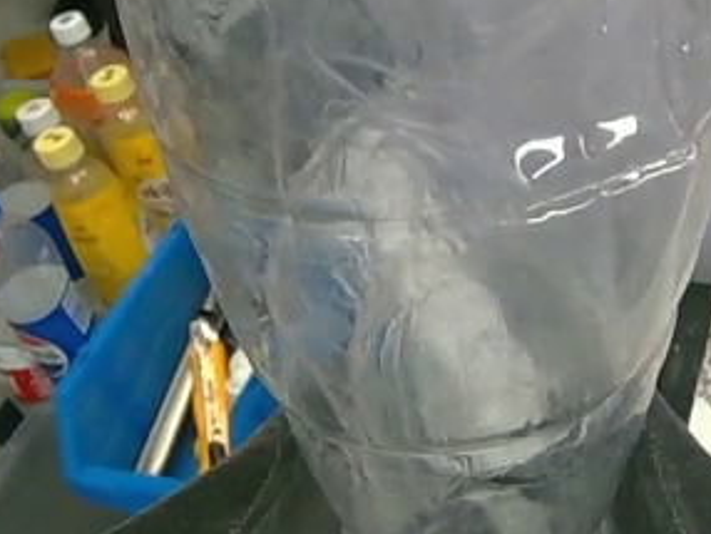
(1) the depth at the spot at pixel (590,309), in centimeters? Use a full sentence.
Solution: The camera sees the spot at pixel (590,309) at a depth of 9.3 centimetres.
(2) Please estimate how far the spot at pixel (590,309) lies from the spot at pixel (555,453). In centimeters, please. Use a full sentence.
Solution: The actual distance between the spot at pixel (590,309) and the spot at pixel (555,453) is close to 2.0 centimetres.
(3) Report the point-to-point distance between the spot at pixel (702,63) and the spot at pixel (610,140). In centimeters, please. Use a full sentence.
Solution: The direct distance between the spot at pixel (702,63) and the spot at pixel (610,140) works out to 1.2 centimetres.
(4) How far into the scene is the spot at pixel (610,140), counting from the camera, in centimeters? Use a full sentence.
Solution: The distance between the camera and the spot at pixel (610,140) comes out to 8.2 centimetres.
(5) Give the depth of the spot at pixel (702,63) relative to the camera. In centimeters, please. Use a full sentence.
Solution: From the viewpoint of this photo, the spot at pixel (702,63) is 8.4 centimetres away.
(6) Are the camera and the spot at pixel (555,453) less than 20 centimetres apart?
Solution: yes
(7) What is the distance between the camera and the spot at pixel (660,530), in centimeters? Use a full sentence.
Solution: The image puts the spot at pixel (660,530) at a depth of 8.2 centimetres.
(8) At what distance from the camera does the spot at pixel (468,276) appear, in centimeters? Use a full sentence.
Solution: From where the picture was taken, the spot at pixel (468,276) is about 8.8 centimetres away.
